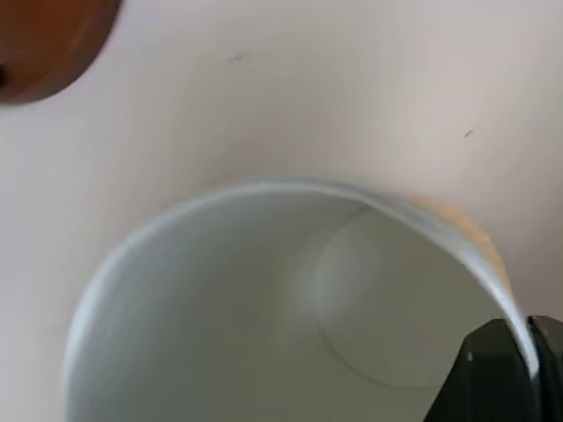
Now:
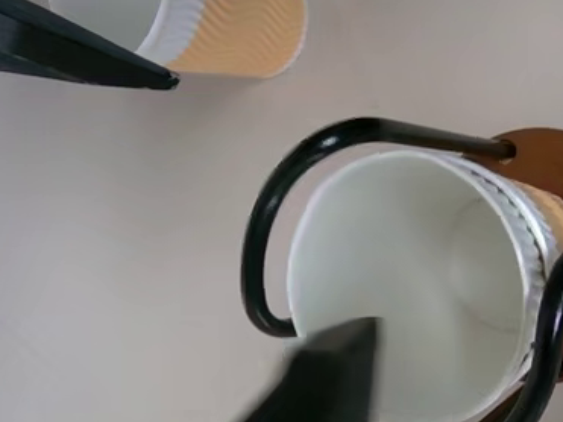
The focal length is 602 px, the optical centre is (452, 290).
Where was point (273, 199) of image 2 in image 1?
moved
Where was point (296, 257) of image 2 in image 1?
moved
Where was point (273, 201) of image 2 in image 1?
moved
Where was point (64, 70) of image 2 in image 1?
moved
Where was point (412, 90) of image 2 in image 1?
out of view
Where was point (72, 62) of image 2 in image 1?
moved
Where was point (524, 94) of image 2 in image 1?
out of view
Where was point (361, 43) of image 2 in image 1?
out of view
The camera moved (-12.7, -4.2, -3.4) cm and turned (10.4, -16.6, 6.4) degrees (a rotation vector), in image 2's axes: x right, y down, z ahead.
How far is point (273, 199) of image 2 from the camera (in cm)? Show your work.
In image 1: it moved, so can't triangulate
Depth by eye ≈ 15.5 cm
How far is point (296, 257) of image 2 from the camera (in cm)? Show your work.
In image 1: it moved, so can't triangulate
Depth by eye ≈ 15.9 cm
